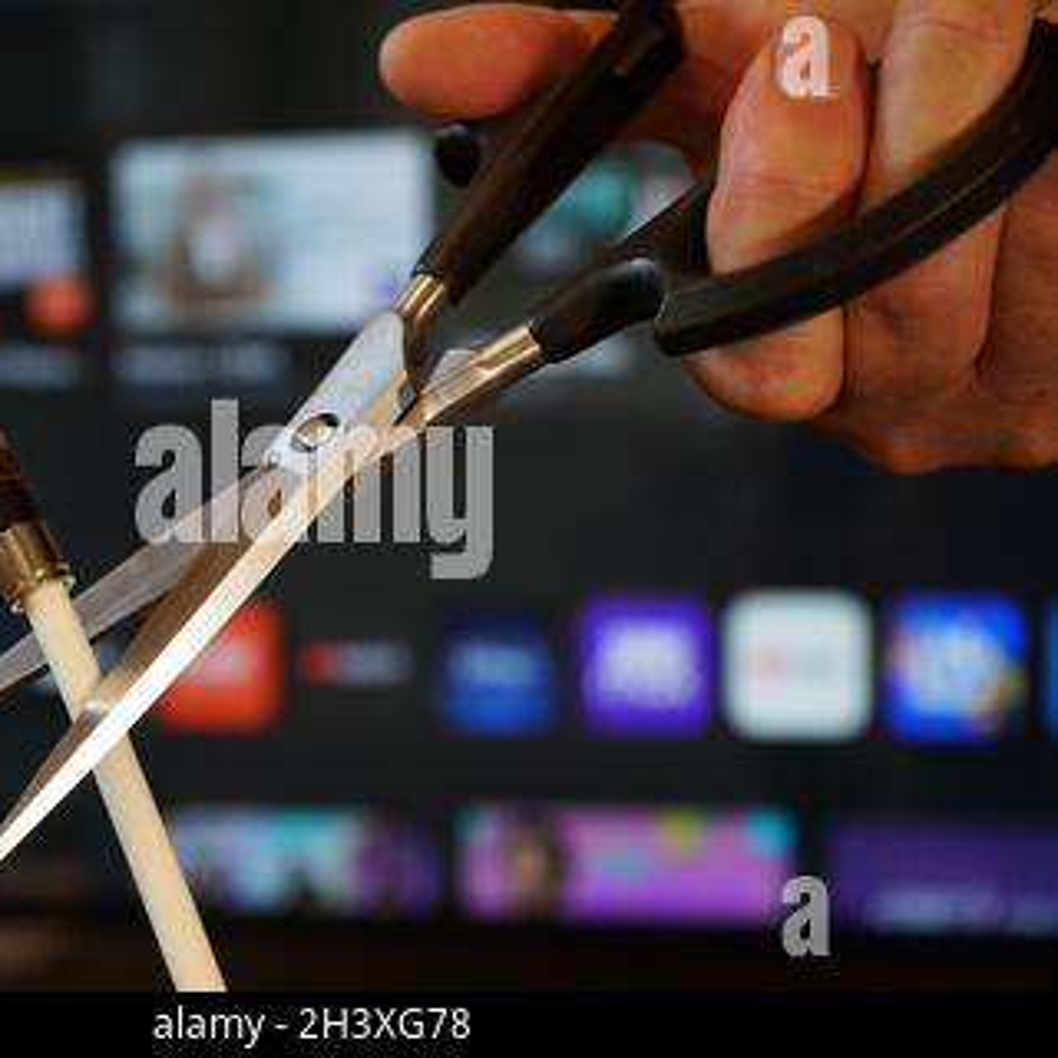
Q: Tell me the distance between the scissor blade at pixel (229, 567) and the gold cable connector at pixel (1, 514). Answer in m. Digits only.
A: 0.044
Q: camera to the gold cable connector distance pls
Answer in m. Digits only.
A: 0.393
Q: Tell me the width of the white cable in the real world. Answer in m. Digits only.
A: 0.006
